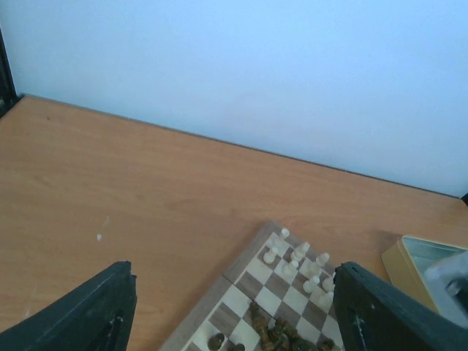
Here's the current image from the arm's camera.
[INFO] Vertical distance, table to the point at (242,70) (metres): 0.16
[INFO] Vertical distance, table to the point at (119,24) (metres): 0.18
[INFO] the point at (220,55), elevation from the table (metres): 0.17
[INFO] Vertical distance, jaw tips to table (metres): 0.29
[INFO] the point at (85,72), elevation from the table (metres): 0.07
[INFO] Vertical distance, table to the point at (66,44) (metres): 0.11
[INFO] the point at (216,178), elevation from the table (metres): 0.00
